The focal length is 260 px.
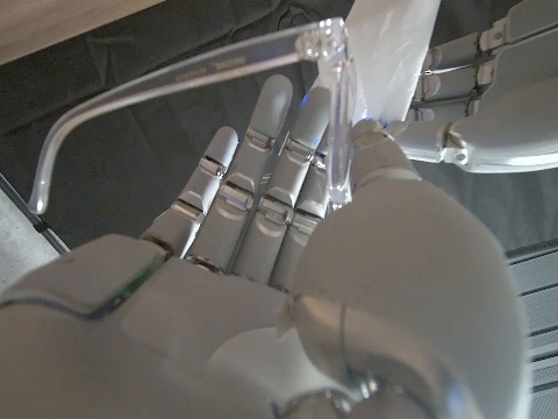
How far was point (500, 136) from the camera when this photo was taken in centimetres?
13.8

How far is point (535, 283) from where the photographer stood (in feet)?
4.54

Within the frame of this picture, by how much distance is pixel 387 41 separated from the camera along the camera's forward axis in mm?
155

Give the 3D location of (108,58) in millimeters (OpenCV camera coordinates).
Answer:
(-348, -283, 517)

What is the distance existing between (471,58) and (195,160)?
1.791 feet

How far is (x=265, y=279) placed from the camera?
109mm

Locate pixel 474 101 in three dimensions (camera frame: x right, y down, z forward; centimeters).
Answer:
(13.9, -7.1, 19.5)

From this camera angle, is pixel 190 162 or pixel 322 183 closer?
pixel 322 183

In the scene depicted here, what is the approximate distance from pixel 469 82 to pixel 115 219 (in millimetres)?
759

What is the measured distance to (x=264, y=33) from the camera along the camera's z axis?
20.76 inches

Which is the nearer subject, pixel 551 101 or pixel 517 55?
pixel 551 101

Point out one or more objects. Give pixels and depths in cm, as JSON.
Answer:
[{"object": "tissue", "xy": [394, 48], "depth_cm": 15.7}]

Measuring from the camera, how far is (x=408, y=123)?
170mm

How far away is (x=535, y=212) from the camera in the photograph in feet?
2.52

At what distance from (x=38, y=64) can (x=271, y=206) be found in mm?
677

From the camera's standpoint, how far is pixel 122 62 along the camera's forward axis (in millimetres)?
522

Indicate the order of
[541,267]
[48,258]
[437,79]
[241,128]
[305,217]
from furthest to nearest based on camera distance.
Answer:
[541,267], [48,258], [241,128], [437,79], [305,217]

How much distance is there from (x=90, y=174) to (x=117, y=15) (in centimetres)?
33.5
